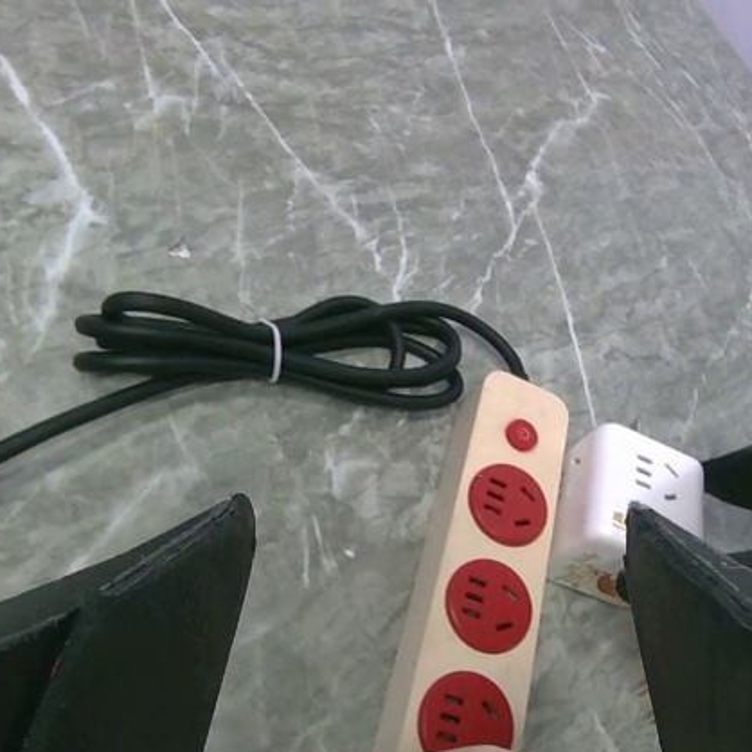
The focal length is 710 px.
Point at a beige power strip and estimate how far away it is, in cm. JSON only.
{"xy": [461, 675], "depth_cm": 25.3}
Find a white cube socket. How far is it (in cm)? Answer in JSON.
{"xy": [617, 468], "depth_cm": 29.4}
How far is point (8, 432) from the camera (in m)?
0.254
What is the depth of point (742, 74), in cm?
66.9
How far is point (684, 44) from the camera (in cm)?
64.6
